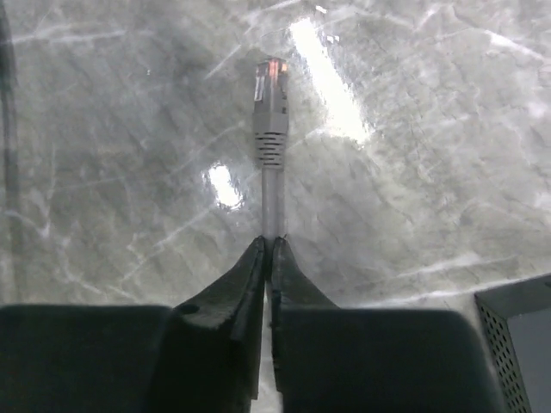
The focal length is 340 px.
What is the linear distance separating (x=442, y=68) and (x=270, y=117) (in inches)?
2.82

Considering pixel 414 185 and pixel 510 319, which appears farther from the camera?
pixel 414 185

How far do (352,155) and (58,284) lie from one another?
0.157m

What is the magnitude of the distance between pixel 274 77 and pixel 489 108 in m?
0.087

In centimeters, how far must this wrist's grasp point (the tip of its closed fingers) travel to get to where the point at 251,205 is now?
2.0

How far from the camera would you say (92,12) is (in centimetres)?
14.8

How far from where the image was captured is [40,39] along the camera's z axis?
6.00 inches

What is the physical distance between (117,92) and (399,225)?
0.139 metres

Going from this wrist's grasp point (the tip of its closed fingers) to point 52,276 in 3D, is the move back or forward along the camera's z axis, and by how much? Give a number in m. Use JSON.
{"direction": "forward", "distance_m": 0.019}

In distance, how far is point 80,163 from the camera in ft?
0.519

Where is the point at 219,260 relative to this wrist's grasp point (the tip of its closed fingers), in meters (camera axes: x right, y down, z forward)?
(-0.024, 0.007, 0.008)

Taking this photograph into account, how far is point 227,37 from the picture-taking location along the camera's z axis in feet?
0.469

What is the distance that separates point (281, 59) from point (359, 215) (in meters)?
0.073

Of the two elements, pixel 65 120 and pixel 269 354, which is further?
pixel 65 120

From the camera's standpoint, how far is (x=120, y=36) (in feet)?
0.486

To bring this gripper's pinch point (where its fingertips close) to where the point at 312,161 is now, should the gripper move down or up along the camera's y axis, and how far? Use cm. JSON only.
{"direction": "up", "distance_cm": 3.7}

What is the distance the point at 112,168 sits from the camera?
157mm

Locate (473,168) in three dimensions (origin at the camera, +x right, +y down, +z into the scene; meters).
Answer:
(0.079, -0.015, 0.139)

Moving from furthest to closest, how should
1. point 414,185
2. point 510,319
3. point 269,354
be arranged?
point 414,185
point 510,319
point 269,354

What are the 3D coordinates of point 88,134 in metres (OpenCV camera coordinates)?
(-0.090, -0.033, 0.156)

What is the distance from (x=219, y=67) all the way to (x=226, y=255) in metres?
0.083

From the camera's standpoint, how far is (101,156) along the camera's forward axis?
157mm

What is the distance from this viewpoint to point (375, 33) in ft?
0.446

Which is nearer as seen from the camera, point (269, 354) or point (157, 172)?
point (269, 354)

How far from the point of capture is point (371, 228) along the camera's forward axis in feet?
0.482

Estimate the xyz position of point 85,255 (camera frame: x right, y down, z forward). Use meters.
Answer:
(-0.096, 0.025, 0.165)

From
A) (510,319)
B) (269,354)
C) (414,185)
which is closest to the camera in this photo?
(269,354)
